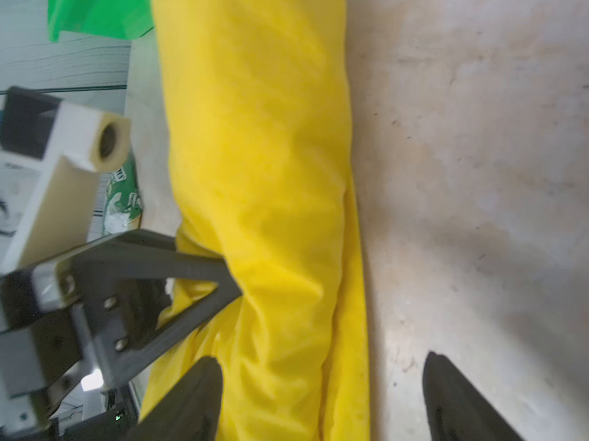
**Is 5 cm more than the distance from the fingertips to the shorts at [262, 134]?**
no

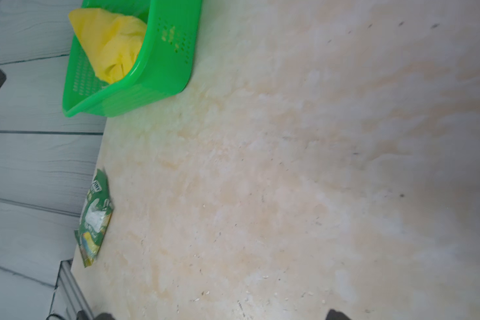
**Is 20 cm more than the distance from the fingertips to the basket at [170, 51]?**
no

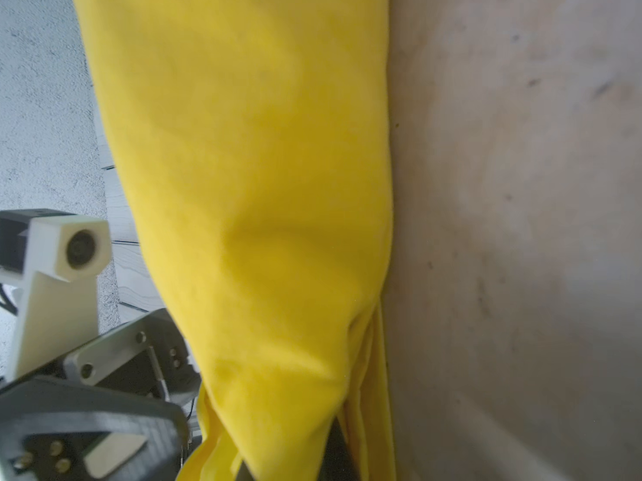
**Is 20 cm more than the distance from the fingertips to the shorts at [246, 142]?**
yes

